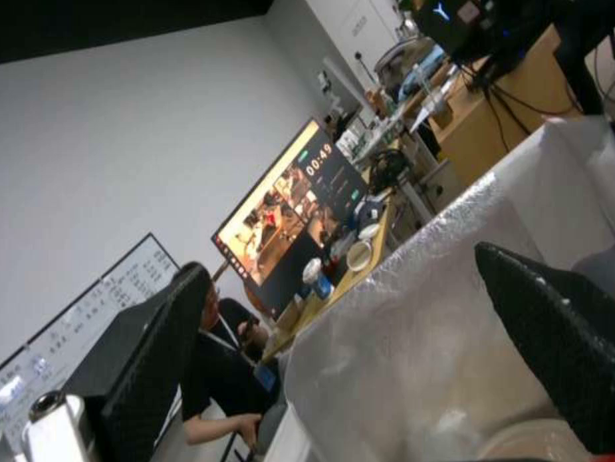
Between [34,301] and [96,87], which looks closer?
[34,301]

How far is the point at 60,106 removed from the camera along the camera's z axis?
2644 millimetres

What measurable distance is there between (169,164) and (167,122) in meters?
0.399

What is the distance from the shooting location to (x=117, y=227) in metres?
2.544

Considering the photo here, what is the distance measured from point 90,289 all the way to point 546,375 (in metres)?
2.654

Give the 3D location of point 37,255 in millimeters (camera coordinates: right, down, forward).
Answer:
(-1787, 124, 2139)

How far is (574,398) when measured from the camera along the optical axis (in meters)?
0.073

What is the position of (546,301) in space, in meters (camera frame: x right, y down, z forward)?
(0.062, 0.014, 0.083)

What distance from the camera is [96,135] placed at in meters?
2.736

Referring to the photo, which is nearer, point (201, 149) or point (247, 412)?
point (247, 412)

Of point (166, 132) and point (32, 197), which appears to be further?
point (166, 132)

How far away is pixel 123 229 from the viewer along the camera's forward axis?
2566 millimetres

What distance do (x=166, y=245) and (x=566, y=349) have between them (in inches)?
115.76

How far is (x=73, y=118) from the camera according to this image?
2.676 meters

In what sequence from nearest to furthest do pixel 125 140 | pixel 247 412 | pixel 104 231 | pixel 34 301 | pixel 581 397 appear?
pixel 581 397, pixel 247 412, pixel 34 301, pixel 104 231, pixel 125 140

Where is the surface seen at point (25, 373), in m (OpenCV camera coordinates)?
(-1.588, 0.602, 1.814)

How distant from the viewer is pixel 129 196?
2.711 m

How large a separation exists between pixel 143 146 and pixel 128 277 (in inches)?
40.56

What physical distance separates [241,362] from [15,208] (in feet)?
5.876

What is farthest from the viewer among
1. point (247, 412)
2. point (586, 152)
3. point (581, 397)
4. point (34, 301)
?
point (34, 301)

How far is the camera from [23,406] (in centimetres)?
174.2

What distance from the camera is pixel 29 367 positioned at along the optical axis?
183.6 centimetres
